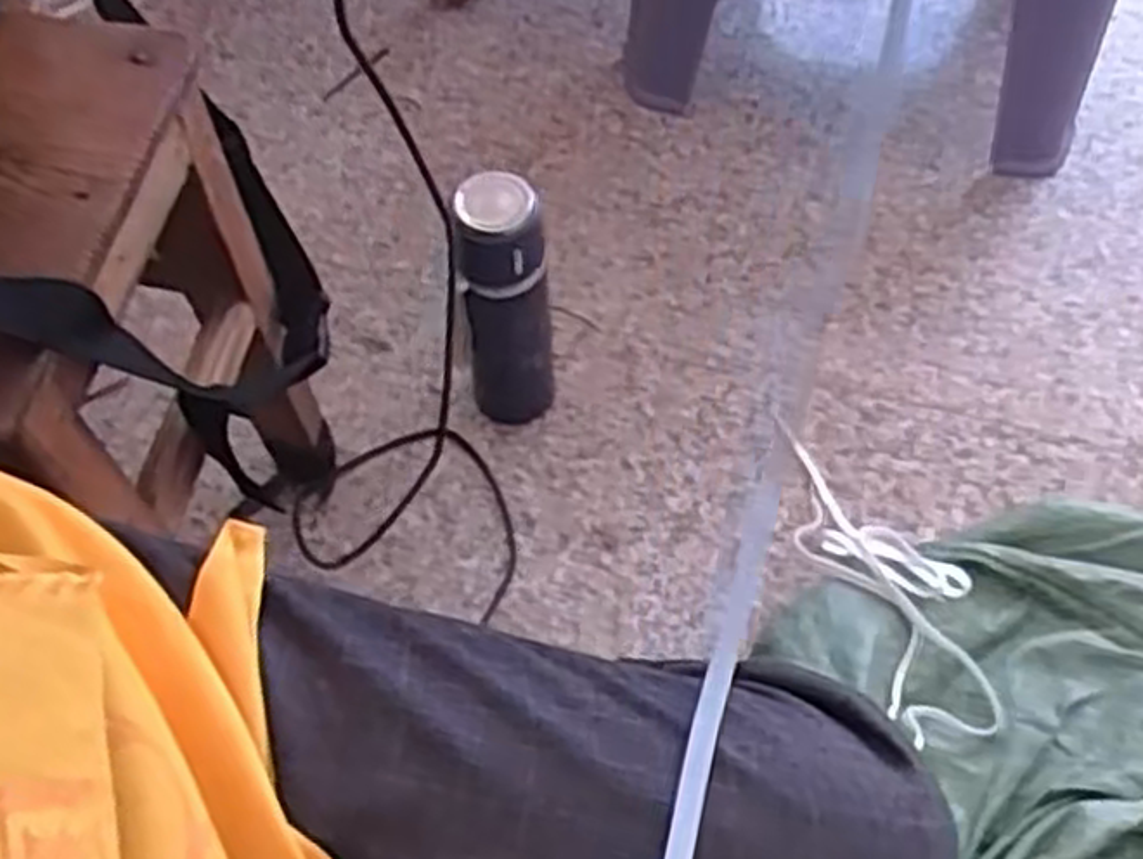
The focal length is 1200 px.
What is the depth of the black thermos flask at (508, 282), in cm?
86.3
